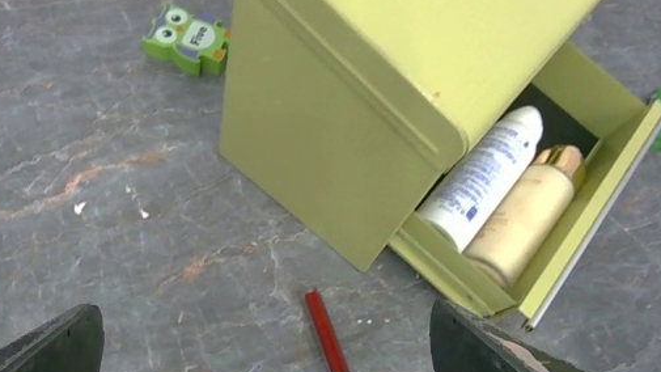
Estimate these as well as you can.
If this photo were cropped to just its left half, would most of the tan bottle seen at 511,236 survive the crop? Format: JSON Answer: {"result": "no"}
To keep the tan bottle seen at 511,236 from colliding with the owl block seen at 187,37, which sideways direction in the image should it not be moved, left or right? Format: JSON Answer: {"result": "left"}
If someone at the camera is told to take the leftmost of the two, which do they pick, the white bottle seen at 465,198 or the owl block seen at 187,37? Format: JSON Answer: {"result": "the owl block"}
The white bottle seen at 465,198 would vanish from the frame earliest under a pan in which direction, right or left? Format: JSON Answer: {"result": "left"}
